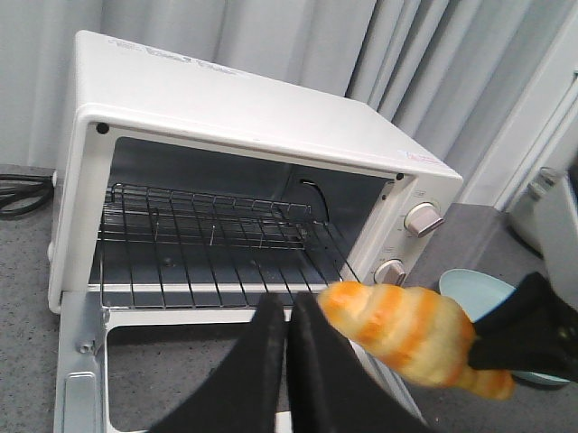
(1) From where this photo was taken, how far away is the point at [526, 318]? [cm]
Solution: About 27.6 cm
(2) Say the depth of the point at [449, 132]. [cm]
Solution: About 88.5 cm
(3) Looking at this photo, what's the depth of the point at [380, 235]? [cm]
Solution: About 46.4 cm
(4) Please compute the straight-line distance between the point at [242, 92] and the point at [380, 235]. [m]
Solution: About 0.204 m
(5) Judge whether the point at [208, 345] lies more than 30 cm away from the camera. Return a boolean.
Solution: True
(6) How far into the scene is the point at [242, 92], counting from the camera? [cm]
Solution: About 43.9 cm
